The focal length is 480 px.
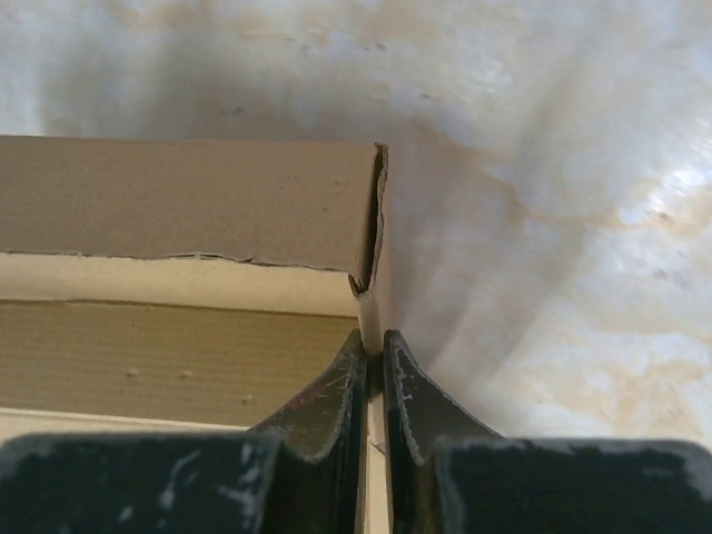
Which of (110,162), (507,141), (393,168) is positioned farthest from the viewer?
(393,168)

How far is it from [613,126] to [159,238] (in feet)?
0.43

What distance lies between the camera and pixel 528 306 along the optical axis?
0.584 ft

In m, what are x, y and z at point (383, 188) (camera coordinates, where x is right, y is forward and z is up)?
(0.007, 0.123, 0.020)

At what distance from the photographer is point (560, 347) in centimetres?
18.0

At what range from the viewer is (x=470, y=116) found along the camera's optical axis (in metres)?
0.16

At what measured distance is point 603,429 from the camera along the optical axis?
18.7 centimetres

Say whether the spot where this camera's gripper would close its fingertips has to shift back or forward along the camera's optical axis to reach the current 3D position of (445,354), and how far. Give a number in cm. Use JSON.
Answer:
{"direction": "forward", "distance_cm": 5.4}

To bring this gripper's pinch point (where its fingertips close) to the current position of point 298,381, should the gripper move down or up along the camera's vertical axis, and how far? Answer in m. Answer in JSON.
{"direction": "down", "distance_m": 0.023}

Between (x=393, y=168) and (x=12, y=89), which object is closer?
(x=393, y=168)

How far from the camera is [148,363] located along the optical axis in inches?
7.87

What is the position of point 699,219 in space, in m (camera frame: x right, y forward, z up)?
(0.107, 0.142, 0.015)

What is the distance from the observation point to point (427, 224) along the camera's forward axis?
0.593 feet

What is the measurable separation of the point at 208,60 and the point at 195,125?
0.03 m

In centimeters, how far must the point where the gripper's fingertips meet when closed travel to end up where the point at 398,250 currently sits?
5.1

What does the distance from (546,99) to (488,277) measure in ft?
0.22

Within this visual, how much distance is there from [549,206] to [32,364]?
0.21 metres

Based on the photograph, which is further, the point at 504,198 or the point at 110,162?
the point at 504,198

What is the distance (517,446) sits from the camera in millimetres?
32

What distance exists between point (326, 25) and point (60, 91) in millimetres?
139

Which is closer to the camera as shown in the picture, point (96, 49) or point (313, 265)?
point (313, 265)

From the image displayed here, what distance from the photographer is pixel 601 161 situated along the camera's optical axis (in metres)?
0.15

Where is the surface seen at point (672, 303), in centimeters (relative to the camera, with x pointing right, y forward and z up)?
(10.8, 15.6, -1.2)

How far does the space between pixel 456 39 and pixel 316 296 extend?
0.10 metres

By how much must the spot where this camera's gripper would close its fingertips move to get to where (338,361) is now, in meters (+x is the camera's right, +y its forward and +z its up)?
(-0.011, -0.038, 0.000)

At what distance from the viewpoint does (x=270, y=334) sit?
0.653ft

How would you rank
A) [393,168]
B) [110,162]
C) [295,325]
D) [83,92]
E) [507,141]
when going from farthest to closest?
[83,92] > [295,325] > [393,168] > [507,141] > [110,162]
